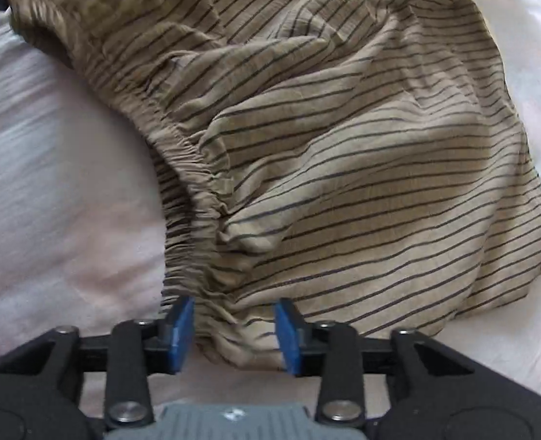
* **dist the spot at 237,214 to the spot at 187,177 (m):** 0.04
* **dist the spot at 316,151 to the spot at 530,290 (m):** 0.29
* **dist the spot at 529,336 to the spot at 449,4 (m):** 0.37
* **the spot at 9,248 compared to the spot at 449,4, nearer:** spot at 9,248
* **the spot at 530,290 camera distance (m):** 0.32
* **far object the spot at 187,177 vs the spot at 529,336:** spot at 529,336
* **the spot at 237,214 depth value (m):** 0.22
